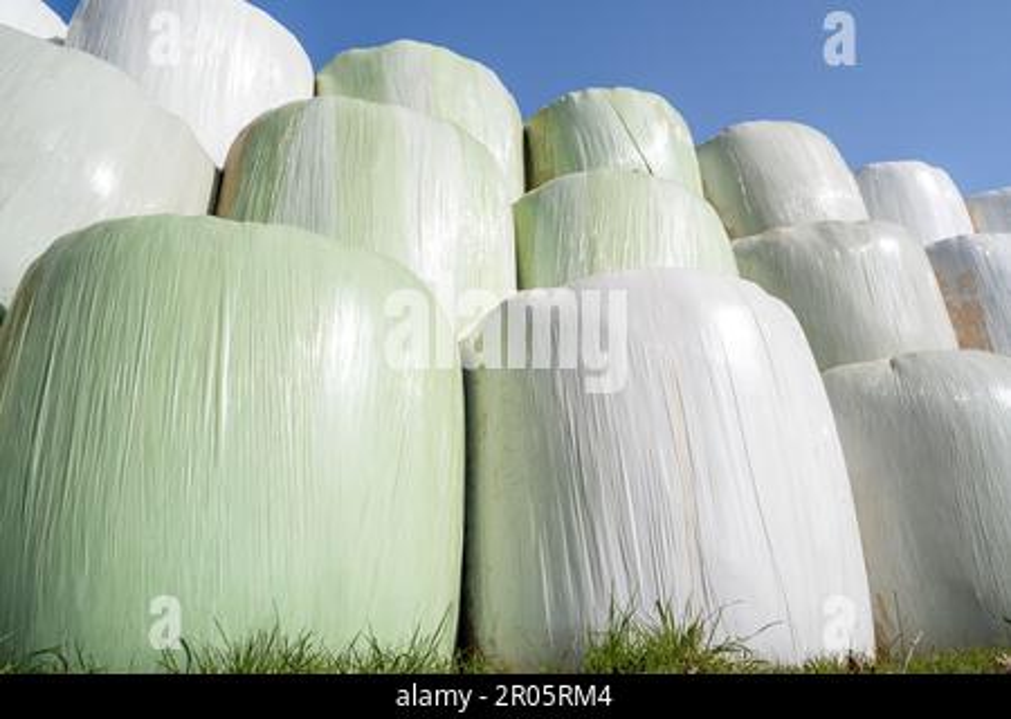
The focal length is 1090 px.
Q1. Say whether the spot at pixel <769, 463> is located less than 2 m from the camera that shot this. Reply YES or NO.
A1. NO.

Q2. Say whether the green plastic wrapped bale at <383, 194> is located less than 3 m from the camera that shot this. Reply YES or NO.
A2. NO.

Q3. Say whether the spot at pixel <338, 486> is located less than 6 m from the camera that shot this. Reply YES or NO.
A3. YES.

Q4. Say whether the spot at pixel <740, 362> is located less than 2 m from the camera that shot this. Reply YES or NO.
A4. NO.

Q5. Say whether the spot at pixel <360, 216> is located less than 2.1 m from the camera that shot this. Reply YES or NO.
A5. NO.

